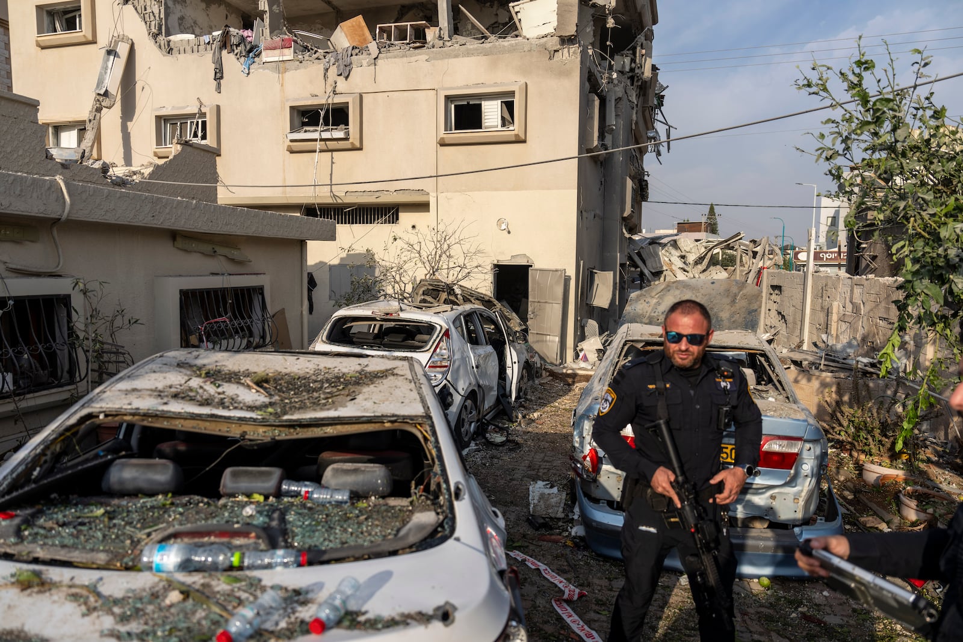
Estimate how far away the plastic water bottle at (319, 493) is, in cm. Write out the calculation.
Opposite edges: (281, 485), (350, 499)
Physical size ≈ 30.6 cm
Size in pixels = √((350 - 281)² + (499 - 485)²) = 70 px
Focal length ≈ 630 px
Distance from the camera = focal length × physical size / size in pixels = 630 × 30.6 / 70 = 275.4 cm
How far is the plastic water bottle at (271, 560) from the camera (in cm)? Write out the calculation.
Opposite edges: (243, 561), (307, 557)
Physical size ≈ 21.4 cm
Size in pixels = √((307 - 243)² + (561 - 557)²) = 64 px
Distance from the camera = focal length × physical size / size in pixels = 630 × 21.4 / 64 = 210.7 cm
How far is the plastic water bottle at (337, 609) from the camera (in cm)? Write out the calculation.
Opposite edges: (358, 580), (312, 633)
Physical size ≈ 20.2 cm
Size in pixels = √((358 - 312)² + (633 - 580)²) = 70 px
Distance from the camera = focal length × physical size / size in pixels = 630 × 20.2 / 70 = 181.8 cm
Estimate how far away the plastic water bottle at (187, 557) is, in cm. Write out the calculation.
Opposite edges: (140, 557), (233, 557)
Physical size ≈ 30.7 cm
Size in pixels = 233 - 140 = 93 px
Distance from the camera = focal length × physical size / size in pixels = 630 × 30.7 / 93 = 208.0 cm
